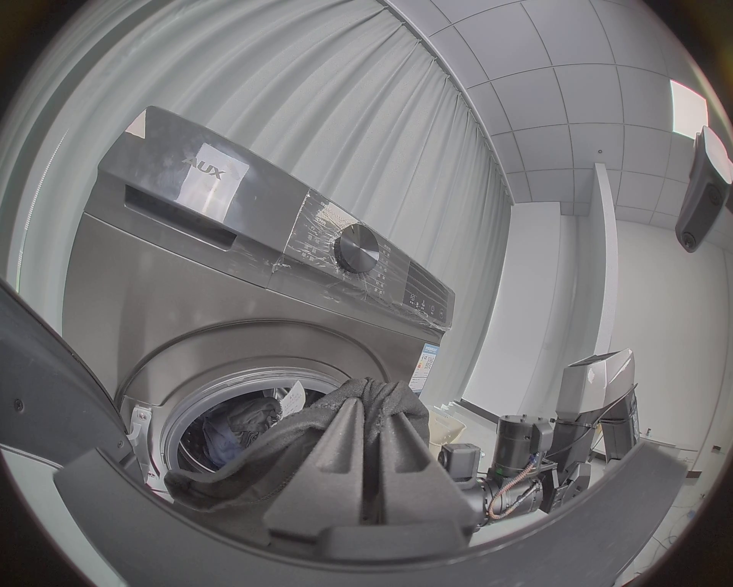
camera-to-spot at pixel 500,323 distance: 212.7 cm
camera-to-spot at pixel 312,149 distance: 69.1 cm
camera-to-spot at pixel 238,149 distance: 15.0 cm
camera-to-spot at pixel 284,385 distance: 22.0 cm
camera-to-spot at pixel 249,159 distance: 15.8 cm
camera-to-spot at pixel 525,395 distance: 168.7 cm
